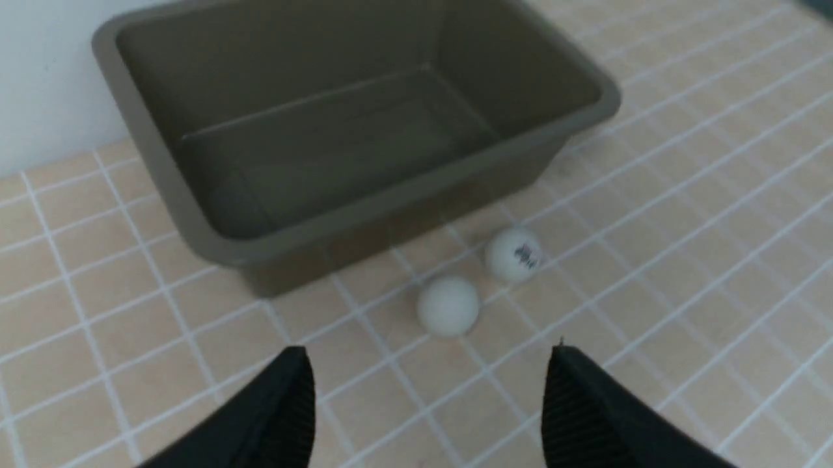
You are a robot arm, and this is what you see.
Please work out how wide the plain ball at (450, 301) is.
Roughly 0.040 m

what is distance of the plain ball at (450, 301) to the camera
Roughly 0.375 m

